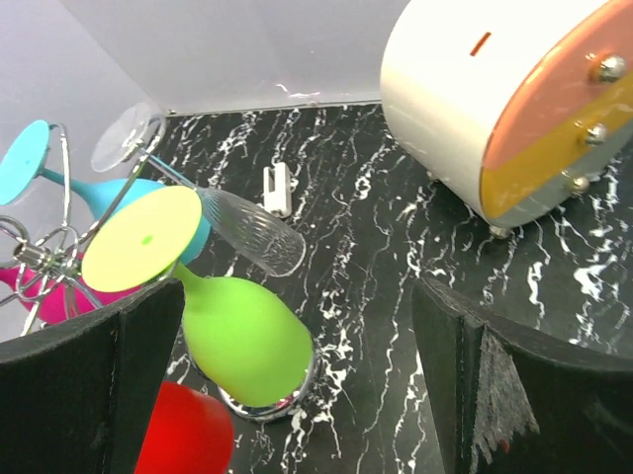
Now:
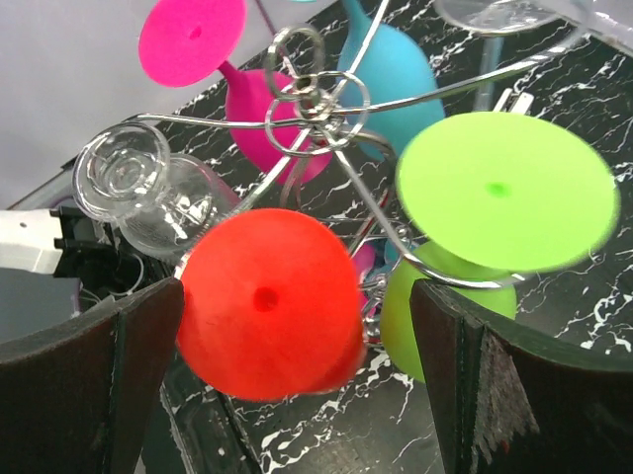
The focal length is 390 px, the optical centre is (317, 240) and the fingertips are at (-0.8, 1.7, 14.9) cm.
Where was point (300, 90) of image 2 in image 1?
[17, 255]
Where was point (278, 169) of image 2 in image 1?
[34, 313]
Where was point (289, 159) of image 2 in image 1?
[39, 302]
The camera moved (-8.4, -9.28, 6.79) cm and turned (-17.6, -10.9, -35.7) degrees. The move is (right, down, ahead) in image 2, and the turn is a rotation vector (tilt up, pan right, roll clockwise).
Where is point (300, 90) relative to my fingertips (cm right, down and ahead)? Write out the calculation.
In image 1: (17, 255)
Lens distortion: small
Corrected for the turn = (17, 255) rotated by (17.6, 10.9, 35.7) degrees = (175, -12)
Disparity in x = 175 - 300 = -125 px
Pixels from centre = 175 - 317 = -142 px
Depth = (focal length · move right - pixels from centre · move ahead) / disparity = (390 · (-8.4) - (-142) · 6.79) / (-125) = (-3276 - (-964.18)) / (-125) = -2311.82 / (-125) = 18.5 cm
Right of the camera = (x - centre x) · depth / focal length = (300 - 317) · 18.5 / 390 = -0.8 cm
Down from the camera = (y - centre y) · depth / focal length = (90 - 240) · 18.5 / 390 = -7.1 cm
Offset = (right, down, depth) - fingertips = (-0.8, -7.1, 18.5) - (-0.8, 1.7, 14.9) = (0.0, -8.8, 3.6) cm
Between the fingers? no
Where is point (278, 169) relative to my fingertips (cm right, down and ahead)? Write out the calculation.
In image 1: (34, 313)
Lens distortion: small
Corrected for the turn = (34, 313) rotated by (17.6, 10.9, 35.7) degrees = (165, 51)
Disparity in y = 51 - 169 = -118 px
Pixels from centre = 51 - 240 = -189 px
Depth = (focal length · move down - pixels from centre · move ahead) / disparity = (390 · (-9.28) - (-189) · 6.79) / (-118) = (-3619.2 - (-1283.31)) / (-118) = -2335.89 / (-118) = 19.8 cm
Right of the camera = (x - centre x) · depth / focal length = (278 - 317) · 19.8 / 390 = -2.0 cm
Down from the camera = (y - centre y) · depth / focal length = (169 - 240) · 19.8 / 390 = -3.6 cm
Offset = (right, down, depth) - fingertips = (-2.0, -3.6, 19.8) - (-0.8, 1.7, 14.9) = (-1.2, -5.3, 4.9) cm
Between the fingers? no
